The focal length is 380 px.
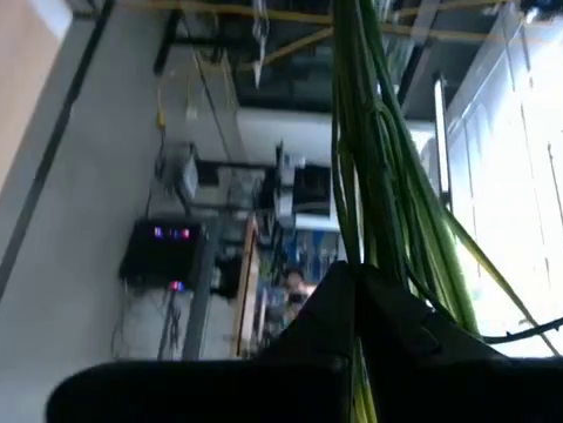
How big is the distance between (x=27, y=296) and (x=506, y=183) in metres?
3.417

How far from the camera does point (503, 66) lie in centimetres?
326.2

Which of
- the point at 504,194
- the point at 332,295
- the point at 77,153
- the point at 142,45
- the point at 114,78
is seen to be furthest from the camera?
the point at 504,194

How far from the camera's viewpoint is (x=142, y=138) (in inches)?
113.90

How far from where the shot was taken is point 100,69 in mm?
2361

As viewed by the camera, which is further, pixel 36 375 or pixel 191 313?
pixel 191 313

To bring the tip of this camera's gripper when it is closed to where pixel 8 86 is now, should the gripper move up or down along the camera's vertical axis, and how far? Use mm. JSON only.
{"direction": "up", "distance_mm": 147}

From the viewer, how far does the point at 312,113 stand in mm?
5004

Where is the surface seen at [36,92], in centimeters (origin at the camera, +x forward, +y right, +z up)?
(45.8, -27.4, 13.4)

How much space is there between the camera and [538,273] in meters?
2.629

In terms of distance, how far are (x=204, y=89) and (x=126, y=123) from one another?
59.62 inches

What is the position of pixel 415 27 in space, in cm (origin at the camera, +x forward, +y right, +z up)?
(381.7, 140.3, 192.0)

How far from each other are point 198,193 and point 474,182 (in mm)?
2712

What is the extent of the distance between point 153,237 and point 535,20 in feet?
11.166

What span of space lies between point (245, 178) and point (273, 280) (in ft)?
3.543

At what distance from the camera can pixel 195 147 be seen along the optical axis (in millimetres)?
3812

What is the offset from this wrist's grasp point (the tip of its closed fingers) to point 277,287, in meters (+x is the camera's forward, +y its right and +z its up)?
(3.054, -0.048, -0.607)

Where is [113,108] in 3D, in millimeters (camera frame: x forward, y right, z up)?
(2517, -1053, 648)

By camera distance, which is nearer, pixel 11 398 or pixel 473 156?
pixel 11 398

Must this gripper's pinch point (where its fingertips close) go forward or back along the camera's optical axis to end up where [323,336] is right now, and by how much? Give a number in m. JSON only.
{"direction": "back", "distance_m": 0.043}

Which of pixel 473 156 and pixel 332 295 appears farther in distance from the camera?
pixel 473 156

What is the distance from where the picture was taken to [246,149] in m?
5.111

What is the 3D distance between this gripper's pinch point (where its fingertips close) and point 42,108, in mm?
2248

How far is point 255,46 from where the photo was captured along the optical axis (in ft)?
9.438

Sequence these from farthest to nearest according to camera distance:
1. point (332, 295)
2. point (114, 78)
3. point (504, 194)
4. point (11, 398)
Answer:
point (504, 194), point (114, 78), point (11, 398), point (332, 295)

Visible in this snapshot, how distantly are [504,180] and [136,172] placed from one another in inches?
117.92

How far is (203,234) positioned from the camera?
289.7 centimetres
